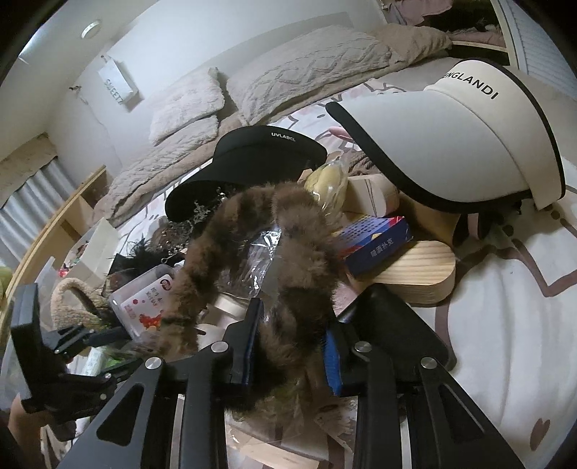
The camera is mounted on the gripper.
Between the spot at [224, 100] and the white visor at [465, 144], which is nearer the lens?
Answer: white visor at [465, 144]
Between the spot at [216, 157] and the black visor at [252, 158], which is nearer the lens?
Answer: black visor at [252, 158]
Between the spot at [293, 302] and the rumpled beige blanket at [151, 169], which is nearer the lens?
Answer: spot at [293, 302]
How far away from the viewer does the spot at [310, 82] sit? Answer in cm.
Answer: 63.7
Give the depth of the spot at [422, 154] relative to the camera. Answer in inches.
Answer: 4.1
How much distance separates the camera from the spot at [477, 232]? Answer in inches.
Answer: 5.0
